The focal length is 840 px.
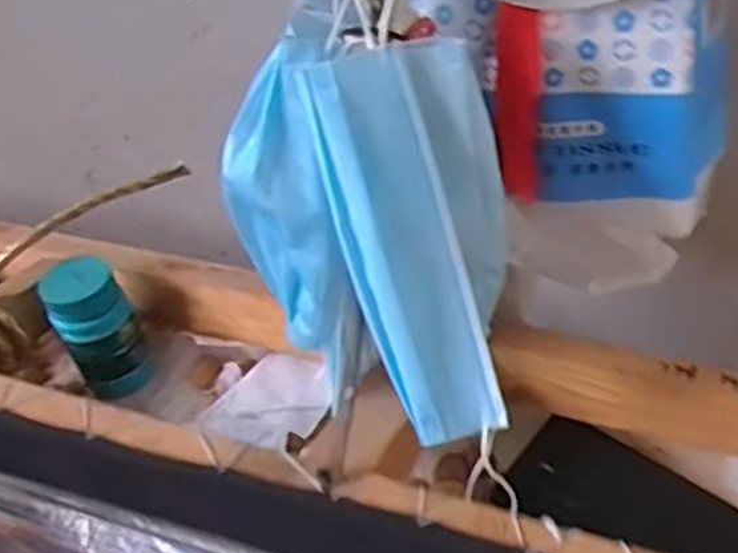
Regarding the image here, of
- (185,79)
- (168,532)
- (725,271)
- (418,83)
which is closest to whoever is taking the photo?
(418,83)

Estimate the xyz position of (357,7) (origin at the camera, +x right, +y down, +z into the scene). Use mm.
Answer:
(-4, -113, 360)

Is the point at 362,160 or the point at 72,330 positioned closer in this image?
the point at 362,160

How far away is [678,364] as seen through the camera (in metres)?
0.453

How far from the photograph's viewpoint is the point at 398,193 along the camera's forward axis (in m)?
0.366

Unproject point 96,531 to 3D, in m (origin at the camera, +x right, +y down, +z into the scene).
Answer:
(-0.149, 0.141, 0.484)

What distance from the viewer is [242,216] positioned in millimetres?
423

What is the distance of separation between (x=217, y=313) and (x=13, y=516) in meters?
0.162

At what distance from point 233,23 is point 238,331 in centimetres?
24.0

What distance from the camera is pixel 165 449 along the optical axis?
42.7 cm

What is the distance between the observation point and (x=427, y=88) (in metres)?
0.359

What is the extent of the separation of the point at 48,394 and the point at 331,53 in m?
0.241

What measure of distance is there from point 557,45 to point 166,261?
0.312 meters

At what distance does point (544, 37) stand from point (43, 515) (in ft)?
1.226

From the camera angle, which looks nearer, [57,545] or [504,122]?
[504,122]

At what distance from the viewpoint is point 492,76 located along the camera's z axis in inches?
16.90

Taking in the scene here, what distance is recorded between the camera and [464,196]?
1.244ft

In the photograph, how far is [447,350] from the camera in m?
0.380

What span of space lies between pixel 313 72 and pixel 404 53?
3.9 cm

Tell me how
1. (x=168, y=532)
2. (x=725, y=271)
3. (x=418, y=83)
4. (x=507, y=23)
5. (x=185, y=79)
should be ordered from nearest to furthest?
(x=418, y=83) → (x=507, y=23) → (x=168, y=532) → (x=725, y=271) → (x=185, y=79)

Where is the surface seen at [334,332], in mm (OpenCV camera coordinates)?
(-17, 29, 437)

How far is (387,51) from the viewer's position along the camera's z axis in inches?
14.06

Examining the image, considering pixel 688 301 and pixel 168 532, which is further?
pixel 688 301
